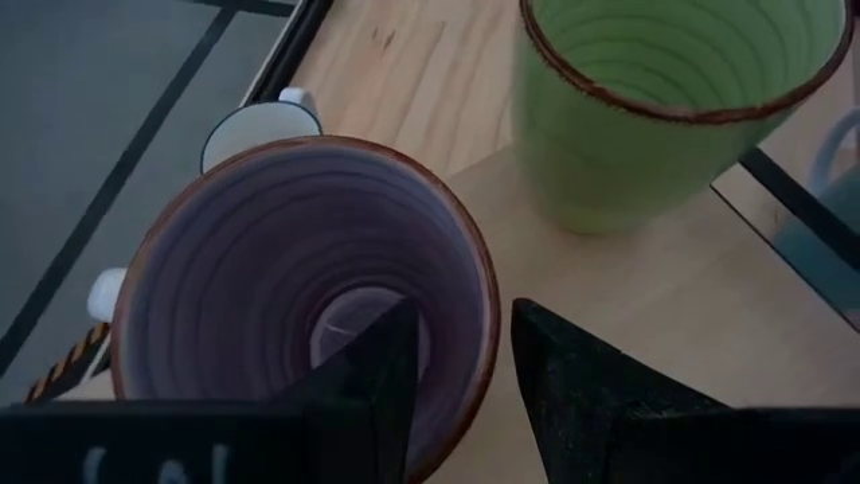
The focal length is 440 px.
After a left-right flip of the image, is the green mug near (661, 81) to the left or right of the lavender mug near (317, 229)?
left
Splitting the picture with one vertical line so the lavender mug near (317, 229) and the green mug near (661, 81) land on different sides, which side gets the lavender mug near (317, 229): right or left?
left
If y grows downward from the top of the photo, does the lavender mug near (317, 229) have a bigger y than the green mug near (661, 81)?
yes
